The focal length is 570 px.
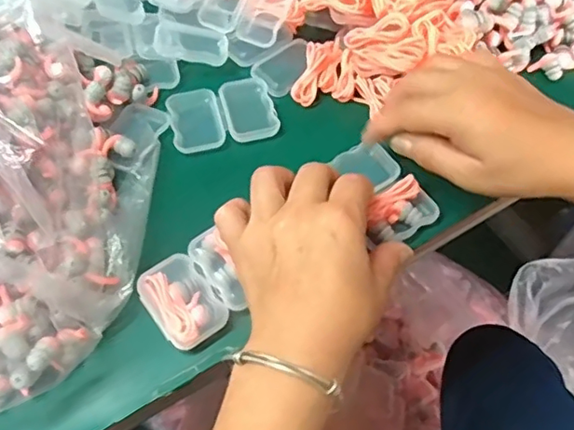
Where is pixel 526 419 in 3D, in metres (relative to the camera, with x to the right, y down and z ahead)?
(0.208, 0.177, 0.494)

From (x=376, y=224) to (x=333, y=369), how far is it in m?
0.117

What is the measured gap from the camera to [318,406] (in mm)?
257

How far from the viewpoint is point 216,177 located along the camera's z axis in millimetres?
410

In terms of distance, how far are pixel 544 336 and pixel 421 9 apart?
644 millimetres

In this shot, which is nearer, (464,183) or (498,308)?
(464,183)

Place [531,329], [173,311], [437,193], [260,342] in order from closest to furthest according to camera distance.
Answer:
[260,342]
[173,311]
[437,193]
[531,329]

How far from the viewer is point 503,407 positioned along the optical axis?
516 mm

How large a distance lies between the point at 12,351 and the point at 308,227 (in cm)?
17.1

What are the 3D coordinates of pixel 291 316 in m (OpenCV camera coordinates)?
(0.002, 0.050, 0.279)

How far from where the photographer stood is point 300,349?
268 mm

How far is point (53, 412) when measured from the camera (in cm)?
31.3

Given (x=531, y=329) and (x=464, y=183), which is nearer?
(x=464, y=183)

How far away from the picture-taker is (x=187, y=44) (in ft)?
1.478

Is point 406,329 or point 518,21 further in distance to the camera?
point 406,329

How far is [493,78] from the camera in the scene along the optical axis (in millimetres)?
326

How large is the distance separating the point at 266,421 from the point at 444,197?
191mm

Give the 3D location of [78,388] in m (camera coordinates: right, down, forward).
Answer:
(-0.117, 0.098, 0.321)

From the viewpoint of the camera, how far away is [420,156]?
13.61 inches

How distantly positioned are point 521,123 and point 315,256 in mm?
134

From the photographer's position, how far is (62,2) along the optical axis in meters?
0.406

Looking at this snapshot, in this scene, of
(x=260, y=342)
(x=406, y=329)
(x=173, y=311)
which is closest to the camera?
(x=260, y=342)

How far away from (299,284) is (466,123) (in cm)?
12.8
